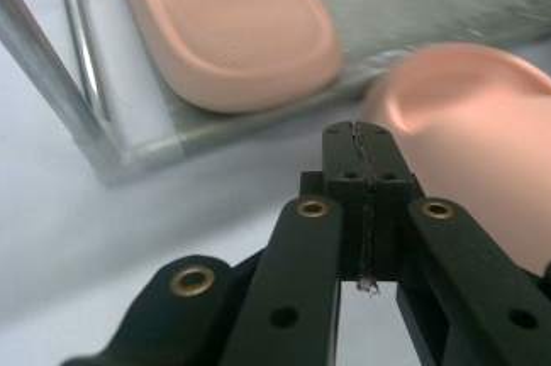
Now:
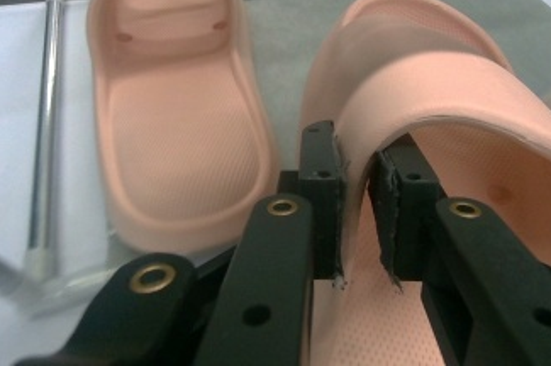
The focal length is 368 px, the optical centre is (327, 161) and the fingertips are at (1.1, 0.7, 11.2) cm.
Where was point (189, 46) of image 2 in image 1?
out of view
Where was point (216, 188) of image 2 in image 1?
[280, 43]
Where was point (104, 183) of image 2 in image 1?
[152, 36]
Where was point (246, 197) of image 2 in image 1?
[310, 55]
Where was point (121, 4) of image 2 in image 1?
out of view
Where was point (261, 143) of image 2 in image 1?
[318, 8]
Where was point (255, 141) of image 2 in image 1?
[311, 6]
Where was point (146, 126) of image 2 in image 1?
out of view
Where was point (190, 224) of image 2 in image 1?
[256, 72]
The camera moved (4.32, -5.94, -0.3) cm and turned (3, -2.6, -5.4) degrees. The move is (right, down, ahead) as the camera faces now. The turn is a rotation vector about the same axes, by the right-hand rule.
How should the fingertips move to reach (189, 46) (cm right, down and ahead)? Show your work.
In image 1: out of view, so can't triangulate
Depth by eye ~ 24.4 cm
Right of the camera = (x - centre x) * depth / focal length = (189 - 327) * 24.4 / 368 = -9.2 cm
Down from the camera = (y - centre y) * depth / focal length = (46 - 161) * 24.4 / 368 = -7.6 cm
From the fingertips = (right, down, depth) - fingertips = (-9.2, -7.6, 24.4) - (1.1, 0.7, 11.2) = (-10.3, -8.3, 13.2) cm
Between the fingers? no
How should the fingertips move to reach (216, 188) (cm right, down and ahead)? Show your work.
In image 1: (280, 43)
Lens distortion: small
Corrected for the turn = (280, 43) rotated by (-3, 2.6, 5.4) degrees = (308, 61)
Disparity in y = 61 - 188 = -127 px
Pixels from centre = 61 - 161 = -100 px
Depth = (focal length * move down - pixels from centre * move ahead) / disparity = (368 * (-5.94) - (-100) * (-0.3)) / (-127) = (-2185.92 - 30) / (-127) = -2215.92 / (-127) = 17.4 cm
Right of the camera = (x - centre x) * depth / focal length = (216 - 327) * 17.4 / 368 = -5.2 cm
Down from the camera = (y - centre y) * depth / focal length = (188 - 161) * 17.4 / 368 = 1.3 cm
From the fingertips = (right, down, depth) - fingertips = (-5.2, 1.3, 17.4) - (1.1, 0.7, 11.2) = (-6.3, 0.6, 6.2) cm
Between the fingers? no
